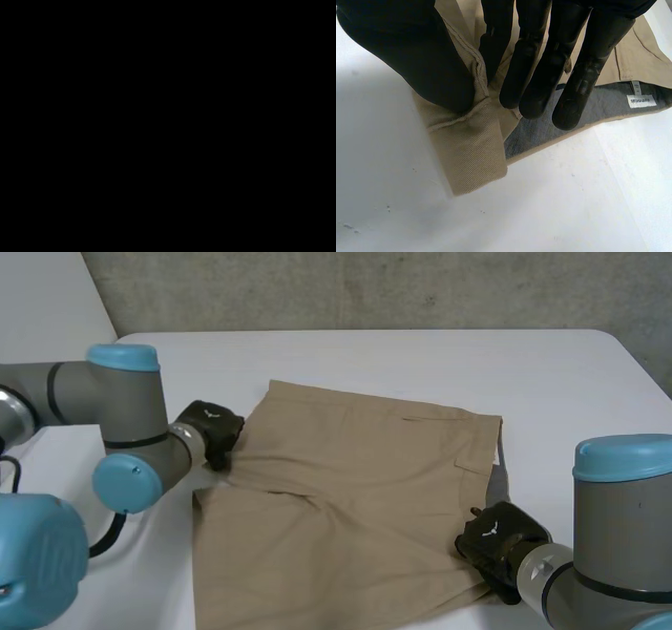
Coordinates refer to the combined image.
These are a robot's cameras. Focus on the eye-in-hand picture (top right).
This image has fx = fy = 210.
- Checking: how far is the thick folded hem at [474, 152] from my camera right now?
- about 11.9 cm
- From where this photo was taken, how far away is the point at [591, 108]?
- about 21.4 cm
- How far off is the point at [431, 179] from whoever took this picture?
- about 12.6 cm
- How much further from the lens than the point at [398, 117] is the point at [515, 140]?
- about 3.3 cm
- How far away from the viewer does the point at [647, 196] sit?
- about 22.3 cm
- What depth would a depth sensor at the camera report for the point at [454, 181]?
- about 12.6 cm
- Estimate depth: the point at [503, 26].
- about 13.6 cm
